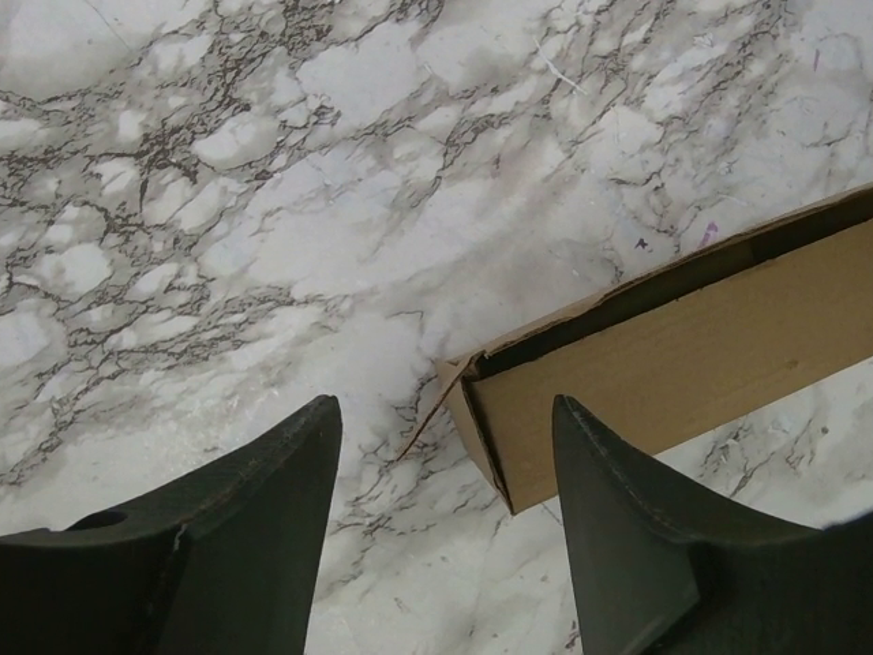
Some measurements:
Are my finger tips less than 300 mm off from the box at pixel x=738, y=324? yes
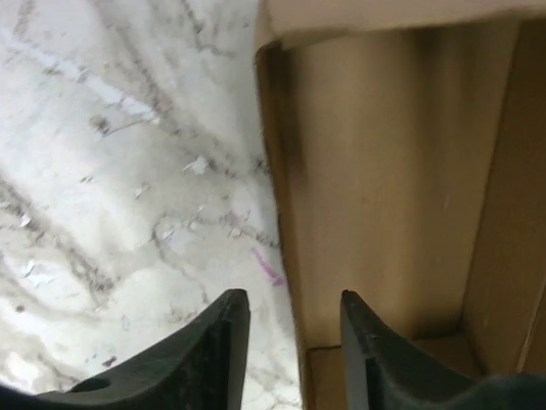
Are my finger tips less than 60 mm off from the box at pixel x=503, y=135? no
